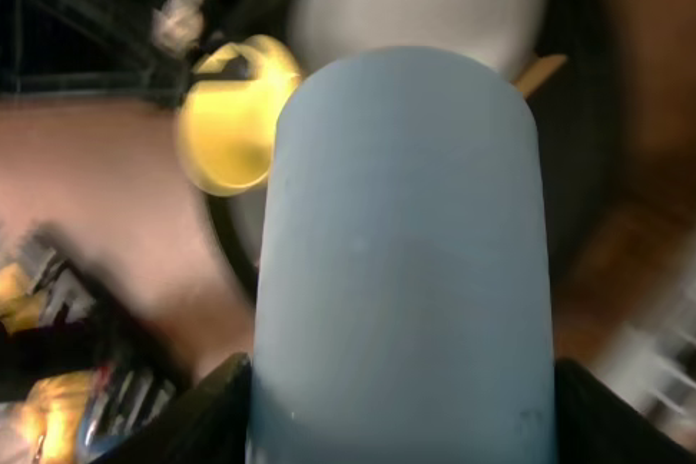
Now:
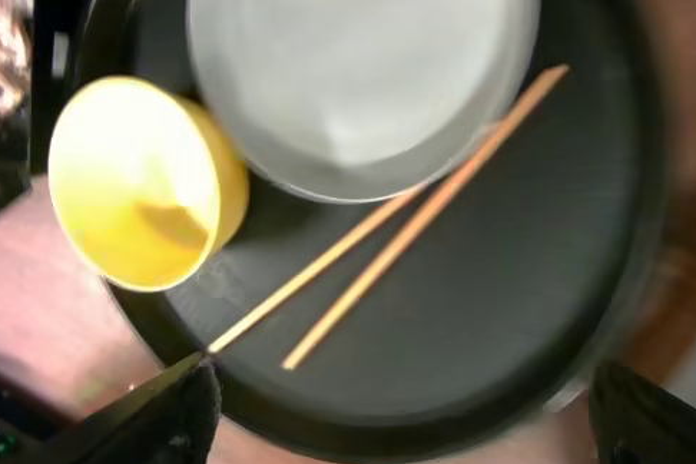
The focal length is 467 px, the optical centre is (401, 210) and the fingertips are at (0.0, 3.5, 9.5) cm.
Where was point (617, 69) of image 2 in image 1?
[594, 64]
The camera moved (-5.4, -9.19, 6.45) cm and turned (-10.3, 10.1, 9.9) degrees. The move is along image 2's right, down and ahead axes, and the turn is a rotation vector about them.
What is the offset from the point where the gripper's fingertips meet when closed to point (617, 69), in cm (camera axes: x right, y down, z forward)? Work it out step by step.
Match in image 1: (594, 64)
Lens distortion: small
Corrected for the turn = (594, 64) rotated by (10.3, -10.1, -9.9) degrees = (479, -50)
Parallax in x = 479 − 617 = -138 px
Pixels from centre = 479 − 401 = 78 px
Depth = (focal length × move right − pixels from centre × move ahead) ÷ parallax = (467 × (-5.4) − 78 × 6.45) ÷ (-138) = (-2521.8 − 503.1) ÷ (-138) = -3024.9 ÷ (-138) = 21.9 cm
Right of the camera ≈ 10.3 cm
Down from the camera ≈ -6.7 cm
From the fingertips = (right, down, depth) − fingertips = (10.3, -6.7, 21.9) − (0.0, 3.5, 9.5) = (10.3, -10.2, 12.4) cm
Between the fingers? no
